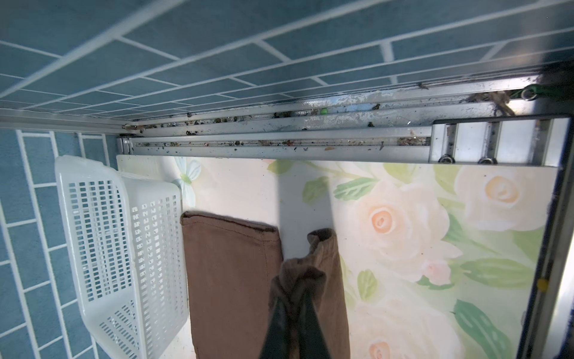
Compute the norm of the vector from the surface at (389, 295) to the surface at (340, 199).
Estimated: 4.4 in.
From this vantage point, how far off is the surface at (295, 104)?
Somewhere near 11.6 in.
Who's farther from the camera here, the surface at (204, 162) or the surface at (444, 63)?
The surface at (204, 162) sits farther back.
